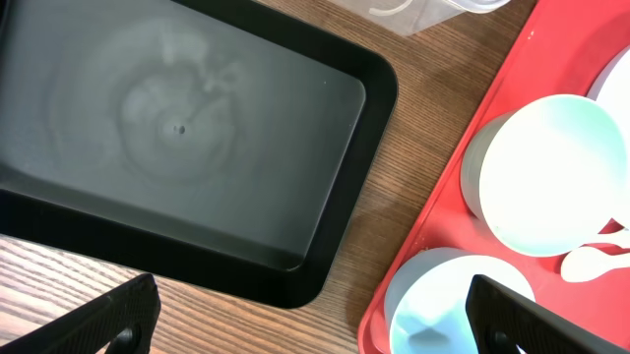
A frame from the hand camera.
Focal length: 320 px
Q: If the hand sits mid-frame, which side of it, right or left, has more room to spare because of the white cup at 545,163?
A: left
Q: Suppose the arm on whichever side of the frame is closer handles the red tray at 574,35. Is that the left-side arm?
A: no
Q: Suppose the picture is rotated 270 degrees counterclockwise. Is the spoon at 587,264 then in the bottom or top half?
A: bottom
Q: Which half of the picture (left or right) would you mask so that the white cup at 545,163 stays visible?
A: left
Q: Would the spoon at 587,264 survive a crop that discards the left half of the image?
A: yes
